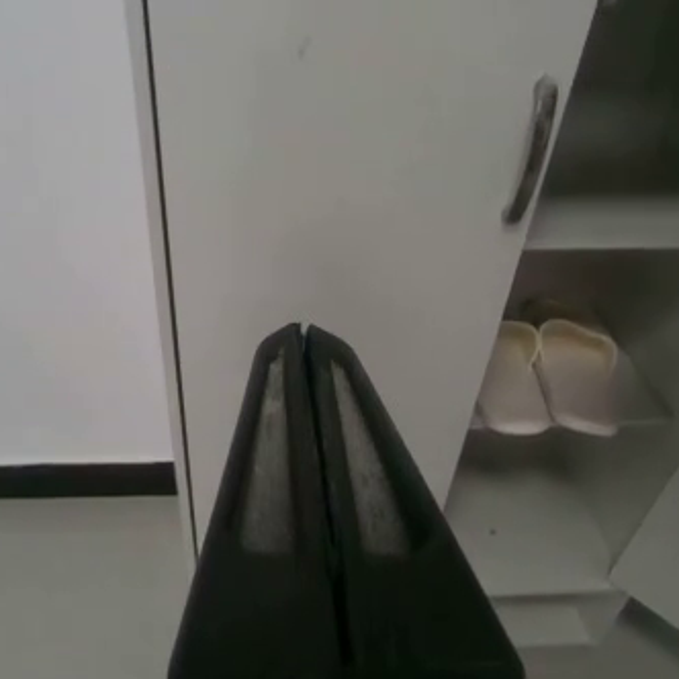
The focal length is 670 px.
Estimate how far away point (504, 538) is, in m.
0.85
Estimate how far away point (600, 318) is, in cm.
83.6
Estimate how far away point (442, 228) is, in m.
0.46
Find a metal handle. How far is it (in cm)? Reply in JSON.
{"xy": [545, 88], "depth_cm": 39.5}
